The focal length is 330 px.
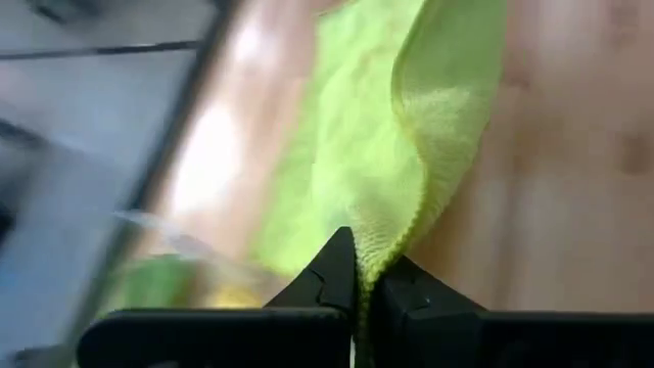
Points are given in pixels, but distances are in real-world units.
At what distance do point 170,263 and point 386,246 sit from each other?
33.9cm

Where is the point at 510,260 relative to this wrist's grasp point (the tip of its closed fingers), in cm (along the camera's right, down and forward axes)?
(11.9, 3.3, 12.4)

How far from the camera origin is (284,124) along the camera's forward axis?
0.368 meters

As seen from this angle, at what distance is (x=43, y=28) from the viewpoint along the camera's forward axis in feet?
9.945

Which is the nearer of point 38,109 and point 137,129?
point 137,129

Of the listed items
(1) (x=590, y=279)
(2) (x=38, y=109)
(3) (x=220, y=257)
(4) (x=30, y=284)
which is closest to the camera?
(1) (x=590, y=279)

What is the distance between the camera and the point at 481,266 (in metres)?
0.240

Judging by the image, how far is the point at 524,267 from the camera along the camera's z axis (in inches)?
9.01

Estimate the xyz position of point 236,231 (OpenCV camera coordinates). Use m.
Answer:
(-0.096, 0.046, 0.340)

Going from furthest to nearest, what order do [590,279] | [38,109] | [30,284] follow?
1. [38,109]
2. [30,284]
3. [590,279]

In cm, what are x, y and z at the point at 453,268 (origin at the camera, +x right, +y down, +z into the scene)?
(9.3, 6.1, 24.7)

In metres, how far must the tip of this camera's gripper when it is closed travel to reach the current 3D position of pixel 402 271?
0.036

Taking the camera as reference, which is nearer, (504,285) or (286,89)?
(504,285)

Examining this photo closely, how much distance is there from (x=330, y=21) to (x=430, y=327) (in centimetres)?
40.3

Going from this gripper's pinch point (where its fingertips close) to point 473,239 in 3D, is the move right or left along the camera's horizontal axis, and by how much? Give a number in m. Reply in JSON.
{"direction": "right", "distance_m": 0.099}

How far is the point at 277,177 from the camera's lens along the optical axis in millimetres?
344

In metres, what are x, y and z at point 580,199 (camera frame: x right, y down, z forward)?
(0.177, 0.009, 0.230)

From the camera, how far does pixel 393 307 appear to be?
0.213 ft

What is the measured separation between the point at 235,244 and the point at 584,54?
1.156ft

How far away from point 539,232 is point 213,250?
0.293 m

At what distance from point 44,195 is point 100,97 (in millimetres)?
824

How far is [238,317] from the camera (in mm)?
34

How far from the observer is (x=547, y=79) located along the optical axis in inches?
10.68

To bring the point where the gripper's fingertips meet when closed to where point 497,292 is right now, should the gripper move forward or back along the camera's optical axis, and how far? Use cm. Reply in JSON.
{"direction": "forward", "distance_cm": 12.0}

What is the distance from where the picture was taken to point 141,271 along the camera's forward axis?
1.222 feet

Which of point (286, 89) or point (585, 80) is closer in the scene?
point (585, 80)

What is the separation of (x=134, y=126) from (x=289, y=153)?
7.588ft
